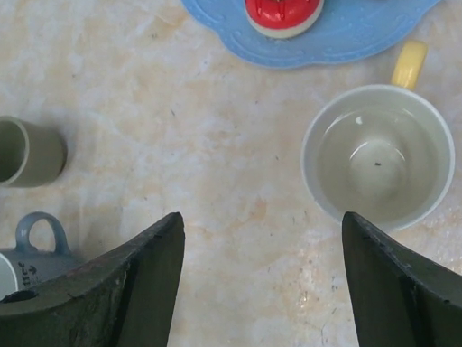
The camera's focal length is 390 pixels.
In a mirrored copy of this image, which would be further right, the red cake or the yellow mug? the red cake
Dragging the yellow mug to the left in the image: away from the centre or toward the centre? toward the centre
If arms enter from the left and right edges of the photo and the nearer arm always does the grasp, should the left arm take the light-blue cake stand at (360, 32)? no
